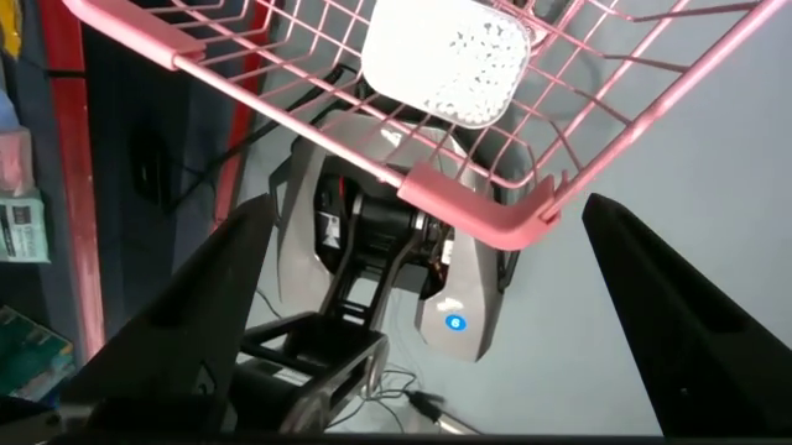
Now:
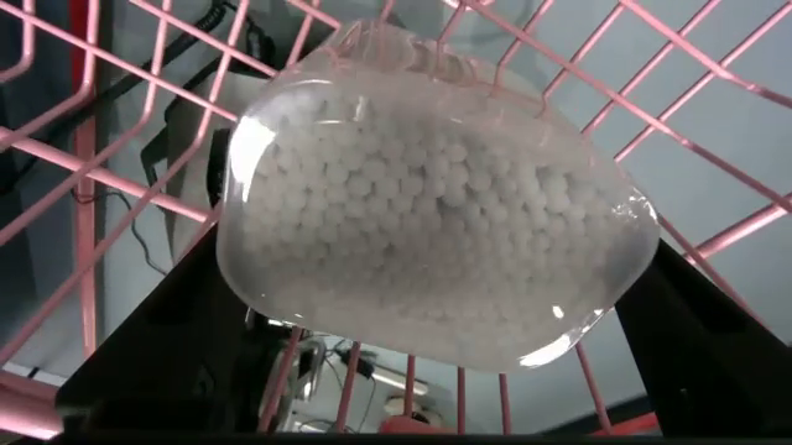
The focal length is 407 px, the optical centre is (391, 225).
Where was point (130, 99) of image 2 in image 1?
[266, 141]
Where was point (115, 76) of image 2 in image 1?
[260, 122]
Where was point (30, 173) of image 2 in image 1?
[188, 199]
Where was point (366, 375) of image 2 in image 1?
[433, 418]
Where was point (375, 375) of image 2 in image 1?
[441, 422]
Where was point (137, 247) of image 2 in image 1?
hidden
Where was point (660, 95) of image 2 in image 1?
[721, 131]
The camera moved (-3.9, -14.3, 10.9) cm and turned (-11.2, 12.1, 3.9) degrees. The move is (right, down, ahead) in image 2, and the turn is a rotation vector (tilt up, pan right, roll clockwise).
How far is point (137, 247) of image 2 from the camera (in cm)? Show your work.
In image 1: hidden, so can't triangulate
Estimated depth ≈ 126.4 cm
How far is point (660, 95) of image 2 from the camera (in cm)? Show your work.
In image 1: (721, 131)
Lens distortion: small
Corrected for the turn = (721, 131) rotated by (11.2, -12.1, -3.9) degrees = (605, 42)
Parallax in x = 605 − 660 = -55 px
Pixels from centre = 605 − 391 = 214 px
Depth = (focal length × move right − pixels from centre × move ahead) ÷ parallax = (407 × (-3.9) − 214 × 10.9) ÷ (-55) = (-1587.3 − 2332.6) ÷ (-55) = -3919.9 ÷ (-55) = 71.3 cm
